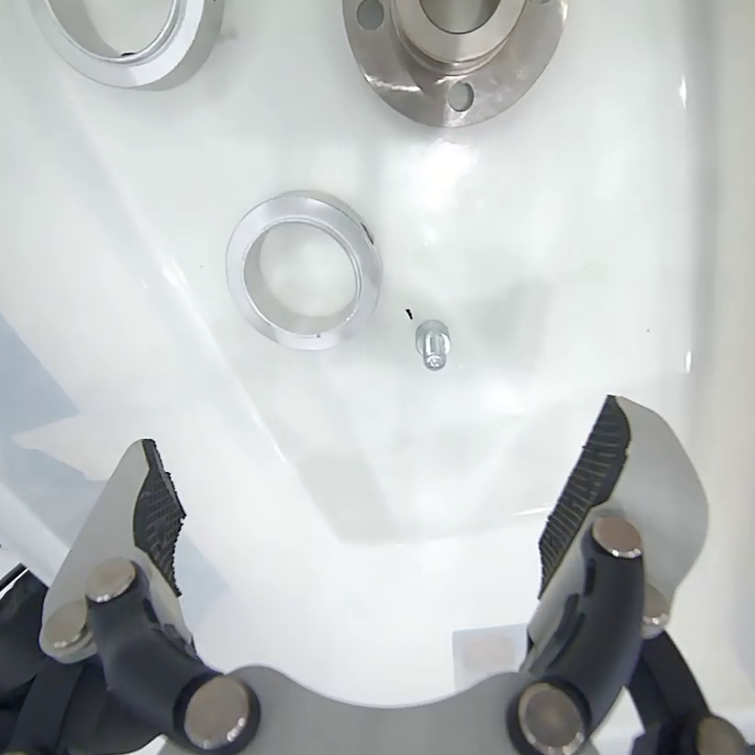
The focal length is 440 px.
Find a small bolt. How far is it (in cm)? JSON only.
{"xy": [433, 345], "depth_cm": 15.9}
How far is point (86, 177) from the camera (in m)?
0.140
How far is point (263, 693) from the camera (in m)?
0.061
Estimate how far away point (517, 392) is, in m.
0.173
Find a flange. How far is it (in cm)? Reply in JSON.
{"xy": [454, 29], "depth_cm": 9.9}
